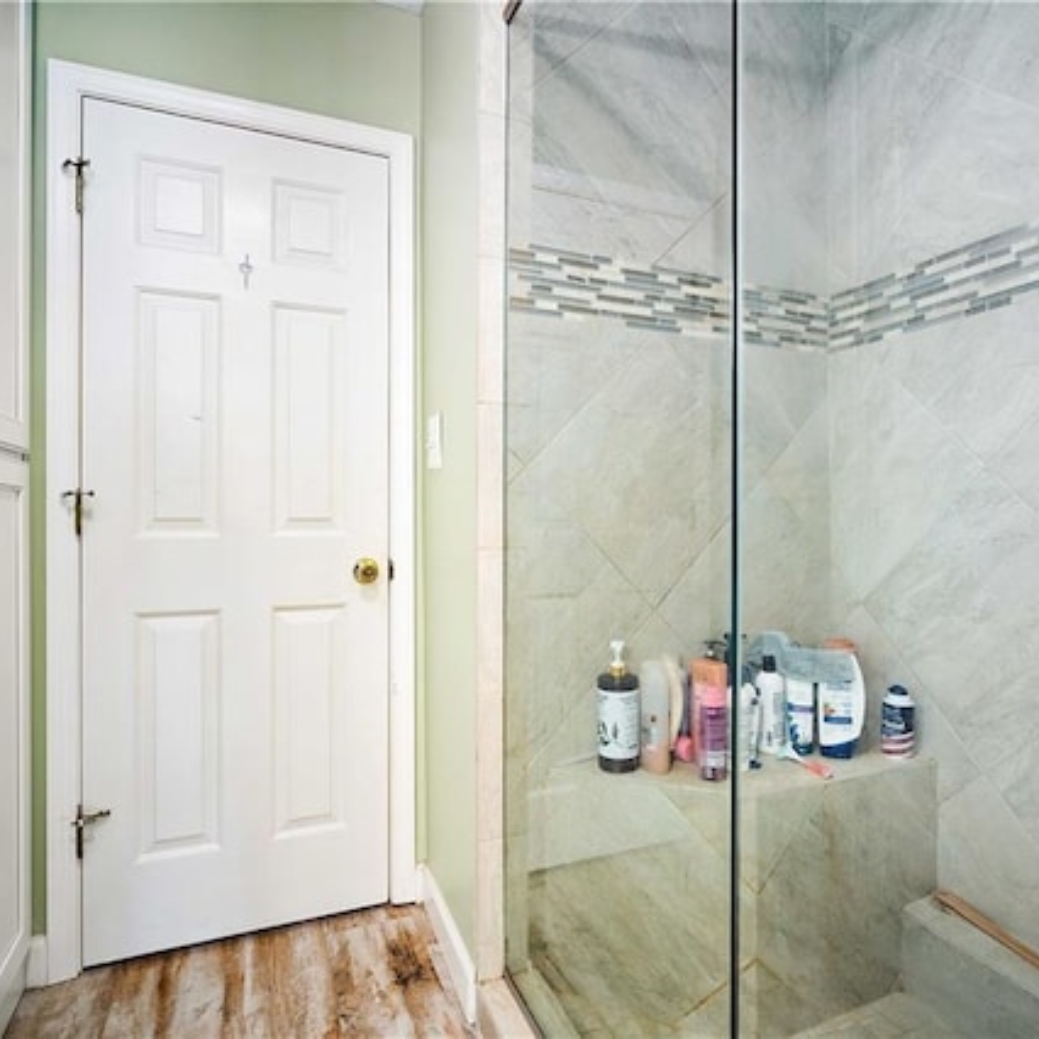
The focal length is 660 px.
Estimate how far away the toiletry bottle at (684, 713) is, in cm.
117.3
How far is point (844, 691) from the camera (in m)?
1.072
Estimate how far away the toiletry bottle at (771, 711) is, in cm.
99.0
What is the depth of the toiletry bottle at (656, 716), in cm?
122.2
